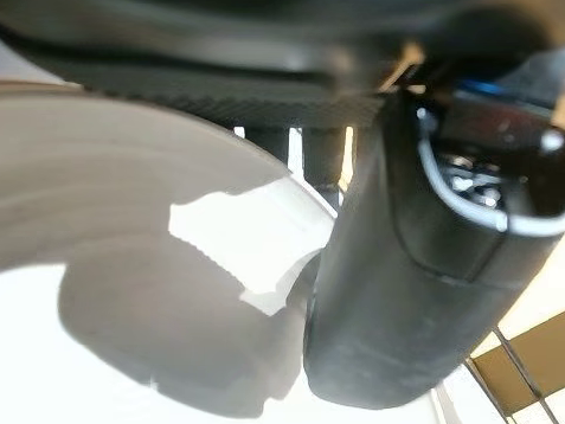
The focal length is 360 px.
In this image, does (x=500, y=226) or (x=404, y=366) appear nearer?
(x=500, y=226)

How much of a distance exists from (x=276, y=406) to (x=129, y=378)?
4.2 centimetres

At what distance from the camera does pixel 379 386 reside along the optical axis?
0.231ft

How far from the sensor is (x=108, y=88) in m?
0.071

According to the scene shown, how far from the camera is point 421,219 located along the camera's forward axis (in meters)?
0.048

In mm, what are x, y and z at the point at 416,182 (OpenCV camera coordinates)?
(18, -4, 47)

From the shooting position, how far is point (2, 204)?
0.288 feet

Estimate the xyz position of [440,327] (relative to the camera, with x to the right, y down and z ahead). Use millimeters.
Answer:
(26, 19, 56)

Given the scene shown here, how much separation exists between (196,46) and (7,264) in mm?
72

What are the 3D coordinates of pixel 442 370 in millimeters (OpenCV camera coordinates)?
(30, 30, 64)

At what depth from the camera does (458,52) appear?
1.92 inches

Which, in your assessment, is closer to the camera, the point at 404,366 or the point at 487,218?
the point at 487,218

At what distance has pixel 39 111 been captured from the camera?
85 mm

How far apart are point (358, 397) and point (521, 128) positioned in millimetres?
61

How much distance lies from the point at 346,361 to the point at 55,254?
7.6cm

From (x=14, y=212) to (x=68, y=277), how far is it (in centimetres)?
1.9

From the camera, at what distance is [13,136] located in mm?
84

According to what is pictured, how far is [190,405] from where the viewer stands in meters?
0.097

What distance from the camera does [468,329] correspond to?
0.056m

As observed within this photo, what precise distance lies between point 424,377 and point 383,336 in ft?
0.044
